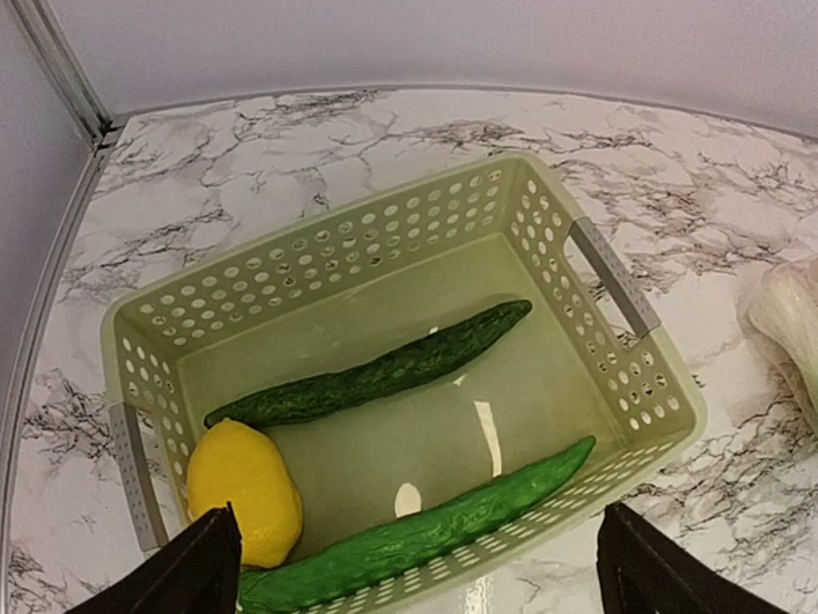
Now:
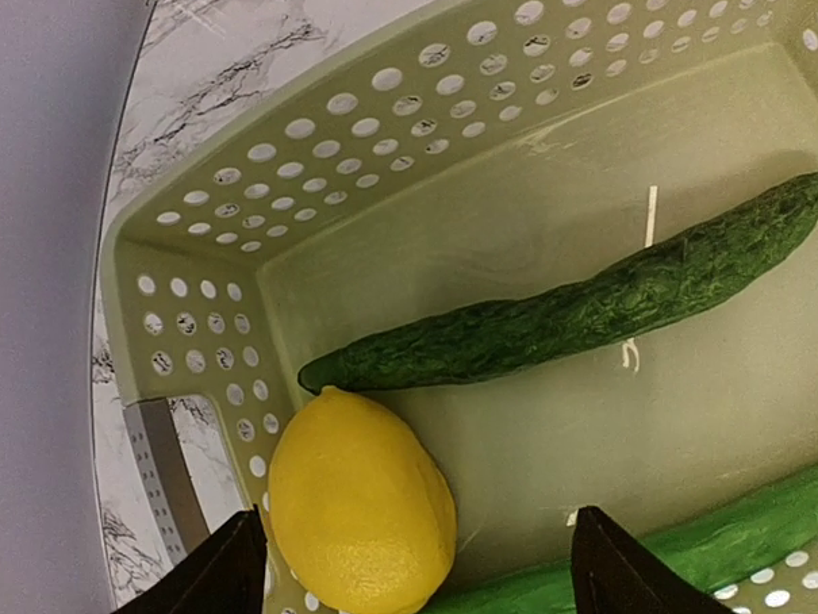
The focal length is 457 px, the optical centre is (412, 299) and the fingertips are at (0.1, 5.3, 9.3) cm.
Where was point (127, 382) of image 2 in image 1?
[116, 391]
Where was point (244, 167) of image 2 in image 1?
[197, 287]
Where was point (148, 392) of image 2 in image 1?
[127, 401]
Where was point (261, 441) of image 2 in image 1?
[180, 455]
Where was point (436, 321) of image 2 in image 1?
[290, 383]
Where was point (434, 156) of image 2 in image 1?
[293, 299]
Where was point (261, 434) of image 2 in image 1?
[180, 452]
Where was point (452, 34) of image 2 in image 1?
[308, 235]
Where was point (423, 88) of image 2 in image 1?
[292, 260]
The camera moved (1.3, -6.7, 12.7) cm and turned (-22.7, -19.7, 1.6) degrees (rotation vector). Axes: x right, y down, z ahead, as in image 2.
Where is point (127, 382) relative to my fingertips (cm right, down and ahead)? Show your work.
Match in image 1: (116, 391)
Lens distortion: too large to triangulate
Estimated depth ≈ 12.9 cm
Right of the camera ≈ -9.4 cm
Down from the camera ≈ 2.7 cm
From the fingertips = (right, down, depth) - fingertips = (-9.4, 2.7, 12.9) - (0.1, 5.3, 9.3) = (-9.5, -2.6, 3.6) cm
Between the fingers? no
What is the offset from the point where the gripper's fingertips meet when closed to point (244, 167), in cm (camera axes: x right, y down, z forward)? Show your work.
Match in image 1: (197, 287)
Lens distortion: too large to triangulate
Estimated depth ≈ 13.5 cm
Right of the camera ≈ -5.4 cm
Down from the camera ≈ -4.2 cm
From the fingertips = (right, down, depth) - fingertips = (-5.4, -4.2, 13.5) - (0.1, 5.3, 9.3) = (-5.5, -9.5, 4.2) cm
Between the fingers? no
